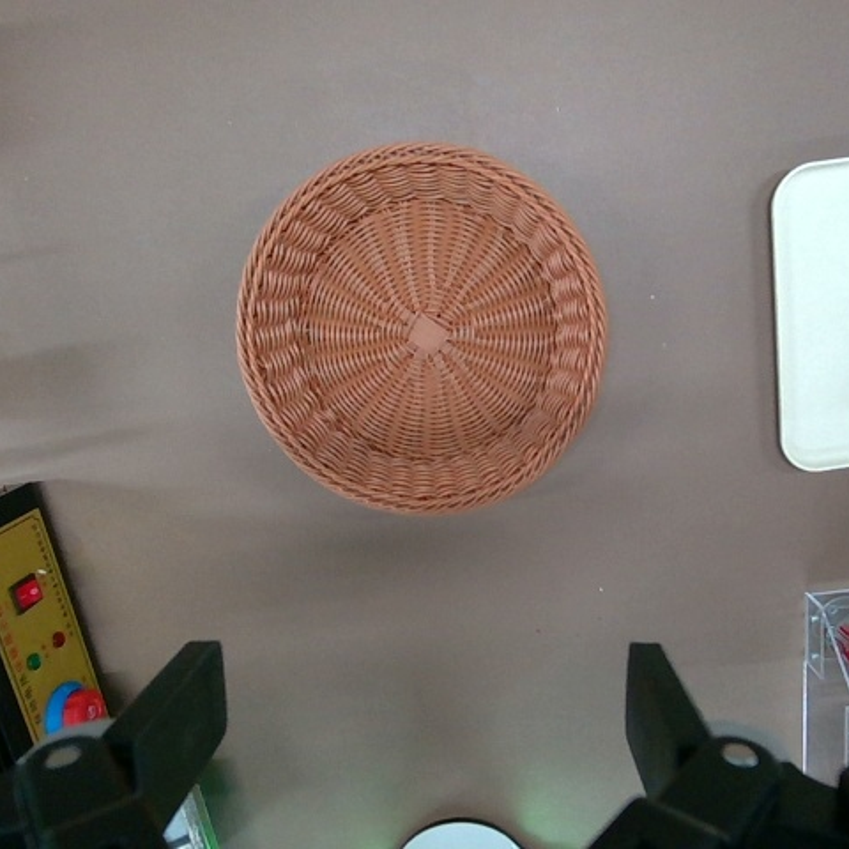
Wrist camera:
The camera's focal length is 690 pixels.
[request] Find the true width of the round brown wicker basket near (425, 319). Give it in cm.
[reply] I'd put it at 29.0 cm.
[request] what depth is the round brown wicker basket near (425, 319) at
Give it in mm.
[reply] 581 mm or so.
